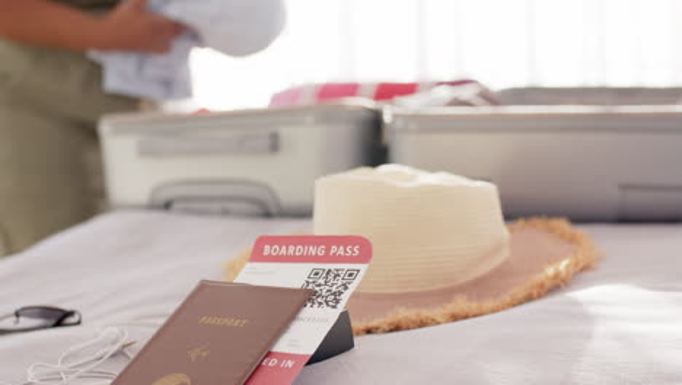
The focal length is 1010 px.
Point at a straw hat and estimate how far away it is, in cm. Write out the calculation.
Pixel: (442, 247)
Endpoints: (232, 267), (590, 264)
Size in the image = √((590 - 232)² + (267 - 264)²) = 358 px
Actual size ≈ 39.3 cm
Distance from the camera = focal length · actual size / size in the image = 1010 · 39.3 / 358 = 110.9 cm
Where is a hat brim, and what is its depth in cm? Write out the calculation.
Pixel: (483, 293)
Endpoints: (229, 279), (599, 253)
Size in the image = √((599 - 229)² + (279 - 253)²) = 371 px
Actual size ≈ 40.1 cm
Distance from the camera = focal length · actual size / size in the image = 1010 · 40.1 / 371 = 109.2 cm
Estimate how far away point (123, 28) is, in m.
1.581
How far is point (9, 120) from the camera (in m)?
1.834
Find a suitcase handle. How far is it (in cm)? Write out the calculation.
Pixel: (209, 145)
Endpoints: (137, 148), (279, 142)
Size in the image = √((279 - 137)² + (148 - 142)²) = 142 px
Actual size ≈ 21.5 cm
Distance from the camera = focal length · actual size / size in the image = 1010 · 21.5 / 142 = 152.9 cm
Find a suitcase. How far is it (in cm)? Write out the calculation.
Pixel: (233, 156)
Endpoints: (105, 168), (379, 145)
Size in the image = √((379 - 105)² + (168 - 145)²) = 275 px
Actual size ≈ 41.9 cm
Distance from the camera = focal length · actual size / size in the image = 1010 · 41.9 / 275 = 153.9 cm
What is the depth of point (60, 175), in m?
1.911
